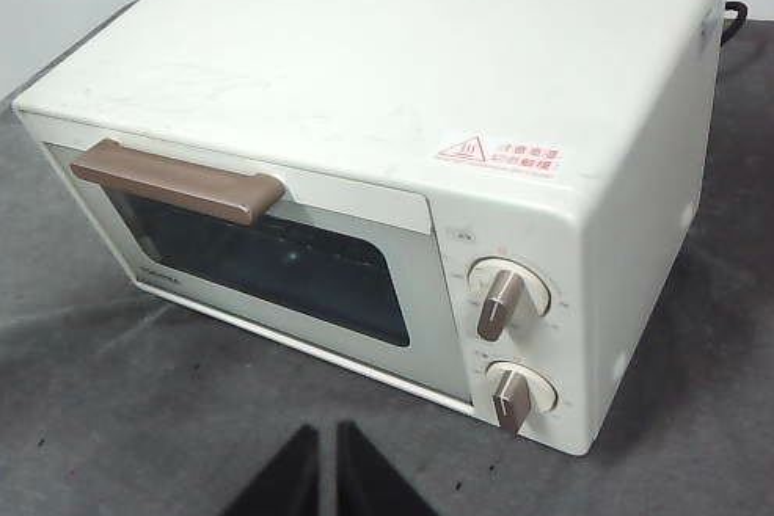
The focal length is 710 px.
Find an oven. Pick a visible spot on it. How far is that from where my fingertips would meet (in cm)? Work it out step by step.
Where the fingertips would meet: pixel (330, 446), depth ≈ 12.3 cm
Oven: pixel (438, 44), depth ≈ 35.8 cm
Forward = object depth − fingertip depth = 35.8 − 12.3 = 23.5 cm
Right of the fingertips ≈ 5.6 cm
Down from the fingertips ≈ -14.7 cm
Straight-line distance = √(forward² + right² + down²) = √(23.5² + 5.6² + (-14.7)²) = 28.3 cm
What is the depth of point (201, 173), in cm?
35.7
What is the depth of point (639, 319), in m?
0.398
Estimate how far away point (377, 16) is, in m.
0.396
